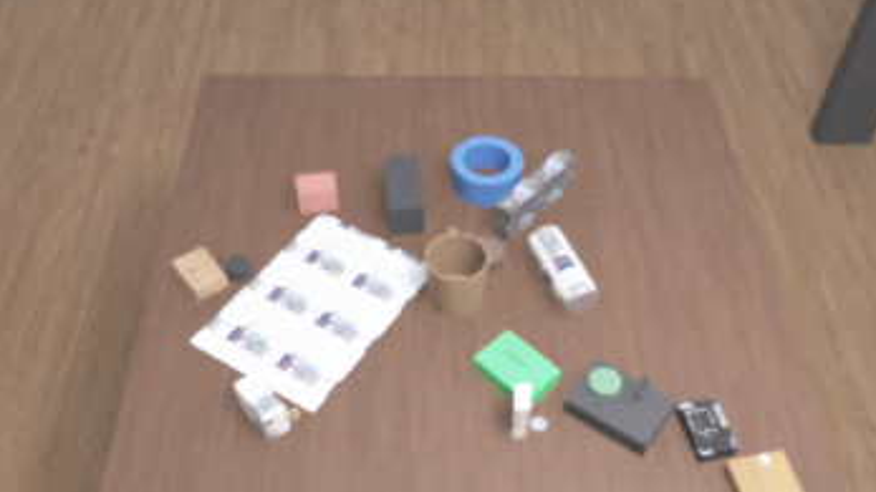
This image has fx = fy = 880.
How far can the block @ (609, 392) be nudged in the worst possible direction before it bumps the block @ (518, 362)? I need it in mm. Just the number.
28

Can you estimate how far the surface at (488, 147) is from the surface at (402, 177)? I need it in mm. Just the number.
160

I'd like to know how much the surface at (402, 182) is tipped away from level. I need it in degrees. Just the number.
0

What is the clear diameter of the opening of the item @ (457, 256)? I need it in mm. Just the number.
82

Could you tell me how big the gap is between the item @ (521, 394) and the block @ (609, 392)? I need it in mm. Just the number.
50

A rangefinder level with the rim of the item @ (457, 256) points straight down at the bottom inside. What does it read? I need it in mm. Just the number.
81

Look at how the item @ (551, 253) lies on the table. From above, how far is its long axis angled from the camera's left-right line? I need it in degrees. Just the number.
69

